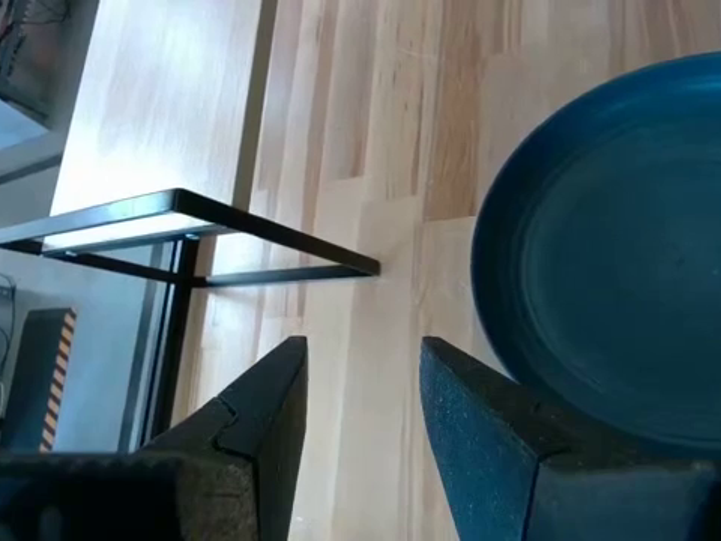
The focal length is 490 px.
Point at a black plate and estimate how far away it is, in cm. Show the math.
Location: (639, 239)
Opposite edges: (637, 72), (637, 435)
Apparent span = 435 - 72 = 363 px
Actual span ≈ 18.5 cm
Distance from the camera = focal length × actual span / apparent span = 490 × 18.5 / 363 = 25.0 cm
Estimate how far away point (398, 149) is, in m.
0.371
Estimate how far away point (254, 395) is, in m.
0.075
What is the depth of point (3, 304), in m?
2.766
